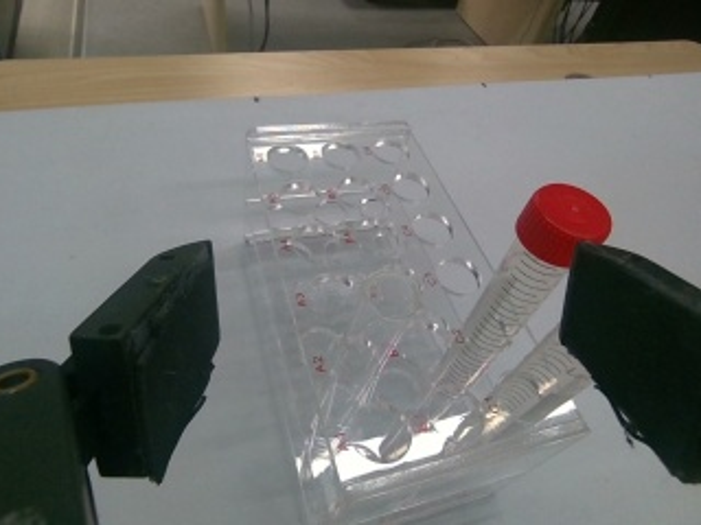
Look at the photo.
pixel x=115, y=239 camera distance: 249 millimeters
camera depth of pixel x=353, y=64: 442 millimeters
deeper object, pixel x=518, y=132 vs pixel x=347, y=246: pixel x=518, y=132
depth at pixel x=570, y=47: 545 millimeters
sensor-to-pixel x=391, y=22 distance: 2016 millimeters
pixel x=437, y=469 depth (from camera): 131 millimeters
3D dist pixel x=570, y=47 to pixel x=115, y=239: 533 millimeters
